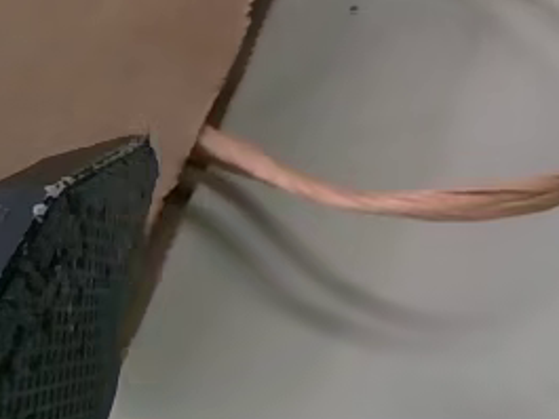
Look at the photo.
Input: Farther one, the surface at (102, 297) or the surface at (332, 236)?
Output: The surface at (332, 236).
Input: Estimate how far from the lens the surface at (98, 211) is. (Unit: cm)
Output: 8.5cm.
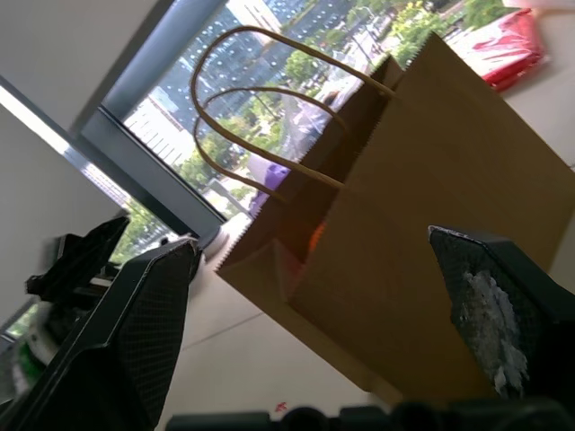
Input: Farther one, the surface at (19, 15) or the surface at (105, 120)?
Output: The surface at (105, 120).
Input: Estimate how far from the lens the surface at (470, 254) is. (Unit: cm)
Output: 8.1cm.
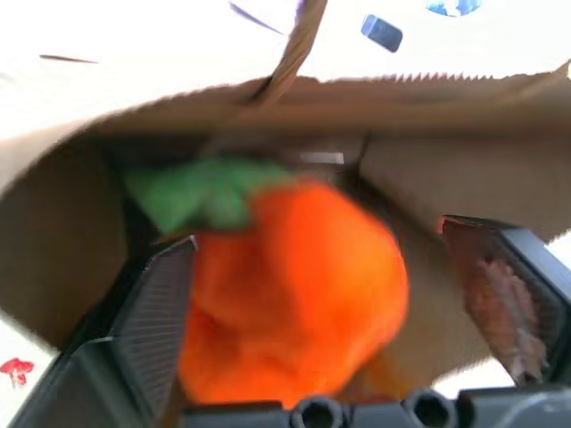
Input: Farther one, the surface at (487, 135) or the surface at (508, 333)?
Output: The surface at (487, 135).
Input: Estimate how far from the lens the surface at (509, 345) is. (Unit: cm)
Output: 7.3cm.
